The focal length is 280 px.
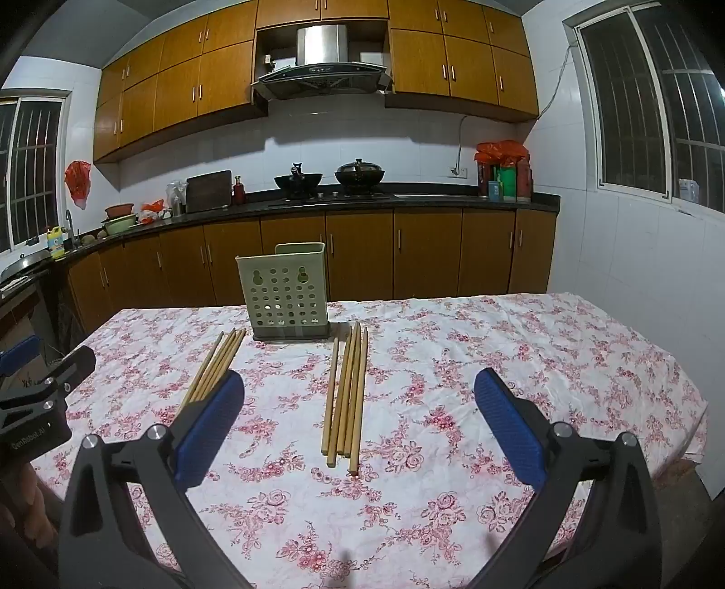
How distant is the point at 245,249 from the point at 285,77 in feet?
3.710

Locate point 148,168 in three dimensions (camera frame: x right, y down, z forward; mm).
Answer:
(-1912, -1141, 1768)

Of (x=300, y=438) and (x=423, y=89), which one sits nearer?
(x=300, y=438)

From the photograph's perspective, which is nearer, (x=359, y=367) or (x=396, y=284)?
(x=359, y=367)

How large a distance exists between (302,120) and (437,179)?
1.141 m

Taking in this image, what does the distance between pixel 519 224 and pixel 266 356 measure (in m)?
1.735

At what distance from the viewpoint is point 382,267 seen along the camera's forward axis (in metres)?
1.633

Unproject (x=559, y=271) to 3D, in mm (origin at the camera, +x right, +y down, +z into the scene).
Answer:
(1392, -166, 1580)

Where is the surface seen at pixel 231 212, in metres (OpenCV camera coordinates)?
(-0.800, -0.515, 1.539)

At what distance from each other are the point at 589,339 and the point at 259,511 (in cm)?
56.7

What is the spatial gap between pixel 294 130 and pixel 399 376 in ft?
6.735

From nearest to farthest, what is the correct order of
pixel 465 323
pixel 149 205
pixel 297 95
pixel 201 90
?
pixel 465 323
pixel 201 90
pixel 297 95
pixel 149 205

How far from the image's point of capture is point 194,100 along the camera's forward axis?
1.311 m

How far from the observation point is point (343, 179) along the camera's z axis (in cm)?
166.6

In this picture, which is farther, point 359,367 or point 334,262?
point 334,262

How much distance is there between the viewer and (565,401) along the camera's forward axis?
0.866ft

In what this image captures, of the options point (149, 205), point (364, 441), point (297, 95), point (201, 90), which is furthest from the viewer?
point (149, 205)

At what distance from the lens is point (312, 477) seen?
0.213 metres

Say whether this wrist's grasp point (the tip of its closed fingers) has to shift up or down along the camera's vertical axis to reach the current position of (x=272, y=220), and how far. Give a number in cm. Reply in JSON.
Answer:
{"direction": "up", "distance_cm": 46.4}

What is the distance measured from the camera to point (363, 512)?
180 millimetres

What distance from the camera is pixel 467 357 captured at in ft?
1.270

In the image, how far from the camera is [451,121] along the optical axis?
180.4 centimetres

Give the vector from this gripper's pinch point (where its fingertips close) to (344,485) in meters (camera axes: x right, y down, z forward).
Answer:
(-0.015, 0.134, 0.078)

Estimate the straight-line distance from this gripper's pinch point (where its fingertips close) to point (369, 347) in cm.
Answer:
29.7

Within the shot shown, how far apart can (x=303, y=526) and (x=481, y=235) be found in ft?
5.631

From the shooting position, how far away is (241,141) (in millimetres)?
1793

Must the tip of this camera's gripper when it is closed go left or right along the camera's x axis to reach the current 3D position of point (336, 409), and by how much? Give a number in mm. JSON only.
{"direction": "left", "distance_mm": 29}
